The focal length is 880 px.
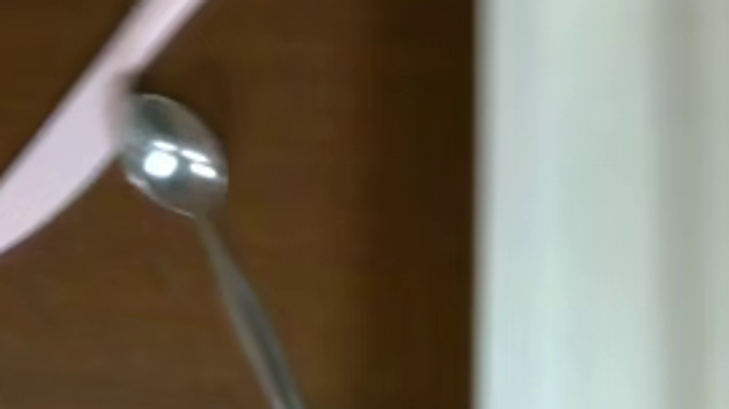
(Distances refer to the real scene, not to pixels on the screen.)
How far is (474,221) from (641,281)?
0.057m

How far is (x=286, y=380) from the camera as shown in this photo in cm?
28.9

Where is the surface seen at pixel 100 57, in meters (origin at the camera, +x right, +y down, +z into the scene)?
(-0.088, -0.050, 0.293)

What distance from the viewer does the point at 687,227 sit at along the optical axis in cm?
28.1

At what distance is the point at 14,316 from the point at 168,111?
3.27 inches

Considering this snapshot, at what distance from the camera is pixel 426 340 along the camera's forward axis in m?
0.287

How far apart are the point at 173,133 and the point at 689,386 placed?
7.19 inches

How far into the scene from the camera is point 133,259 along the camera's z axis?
0.959 feet

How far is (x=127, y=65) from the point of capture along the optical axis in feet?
0.953

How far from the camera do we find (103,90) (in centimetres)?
29.1

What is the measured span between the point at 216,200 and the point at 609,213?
0.128 m

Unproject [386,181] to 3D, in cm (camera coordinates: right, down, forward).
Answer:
(0.7, -0.8, 28.9)

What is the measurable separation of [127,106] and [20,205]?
0.049 m

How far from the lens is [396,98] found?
28.9 centimetres

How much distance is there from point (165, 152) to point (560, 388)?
145 mm

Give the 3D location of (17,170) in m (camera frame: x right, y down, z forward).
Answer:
(-0.114, -0.012, 0.292)

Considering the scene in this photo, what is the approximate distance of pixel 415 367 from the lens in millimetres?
287

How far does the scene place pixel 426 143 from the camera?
11.37 inches
